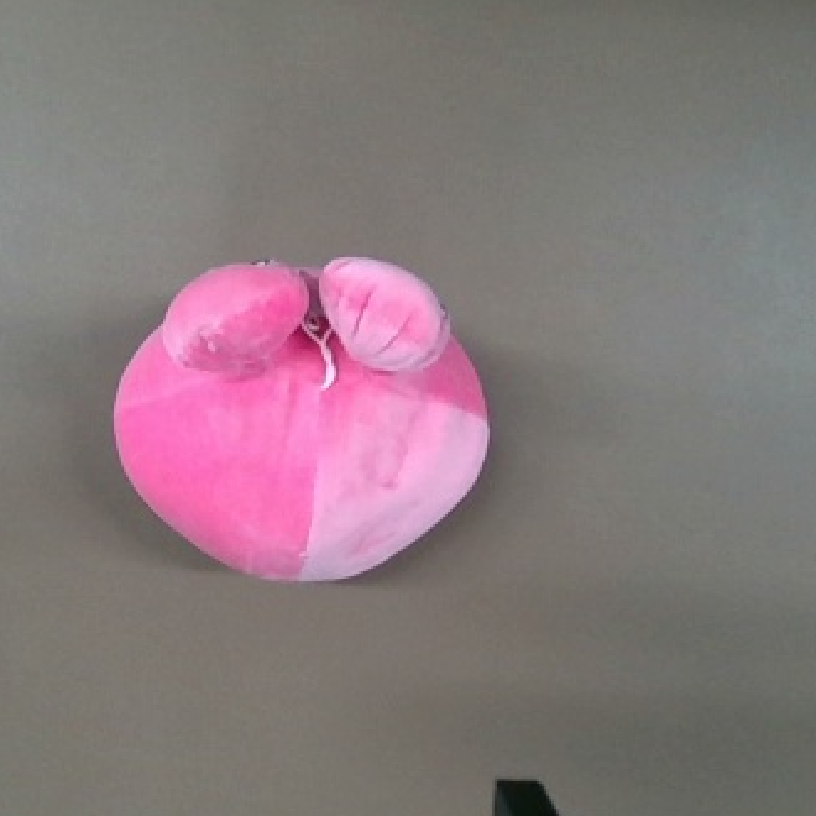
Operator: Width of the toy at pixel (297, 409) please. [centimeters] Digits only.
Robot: 17.9
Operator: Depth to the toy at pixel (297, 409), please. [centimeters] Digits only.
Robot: 40.3
